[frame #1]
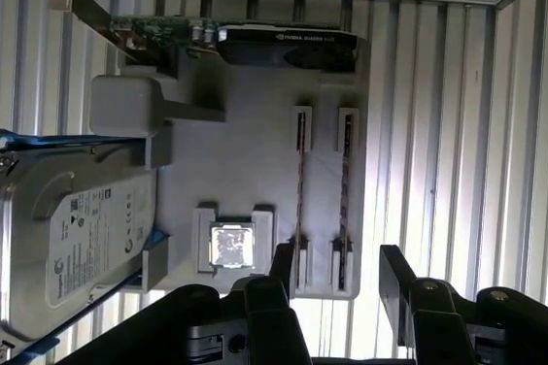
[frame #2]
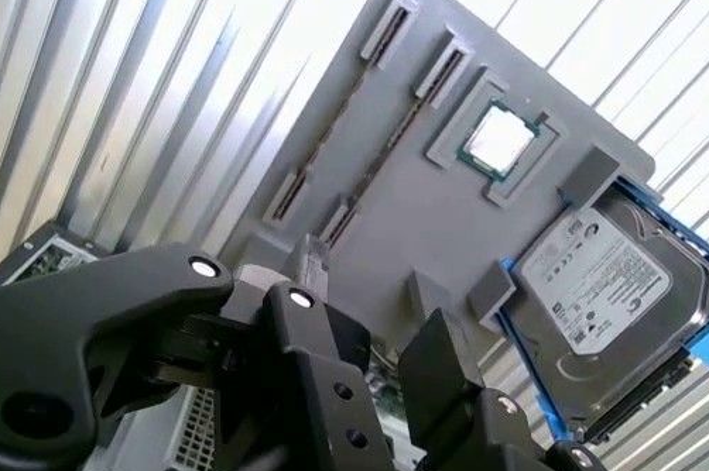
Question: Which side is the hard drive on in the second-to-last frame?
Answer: Left

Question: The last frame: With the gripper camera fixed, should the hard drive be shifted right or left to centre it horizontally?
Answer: Left

